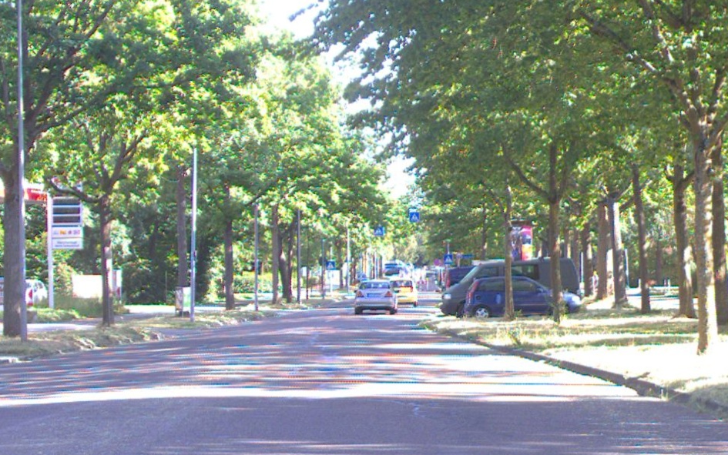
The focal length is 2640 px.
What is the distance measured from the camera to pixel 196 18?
226 feet

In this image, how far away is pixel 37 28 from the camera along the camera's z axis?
62.2 metres

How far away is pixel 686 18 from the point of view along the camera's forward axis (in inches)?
1868

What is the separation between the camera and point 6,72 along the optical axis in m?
63.1

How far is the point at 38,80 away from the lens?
6361cm

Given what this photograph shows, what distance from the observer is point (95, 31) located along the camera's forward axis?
63354 mm

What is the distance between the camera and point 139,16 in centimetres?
7030

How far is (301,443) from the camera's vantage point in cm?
2321
